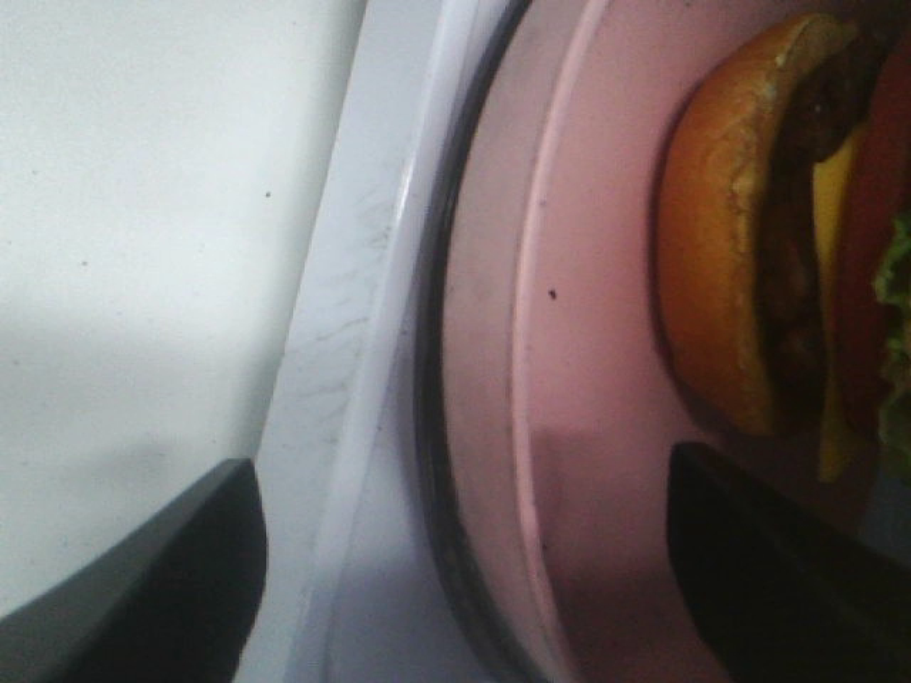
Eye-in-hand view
wrist-cam TCP alignment to the pink plate at column 591, row 357 - 3.2cm to the right, 0.4cm up
TCP to the pink plate at column 591, row 357 along tool axis - 4.9cm
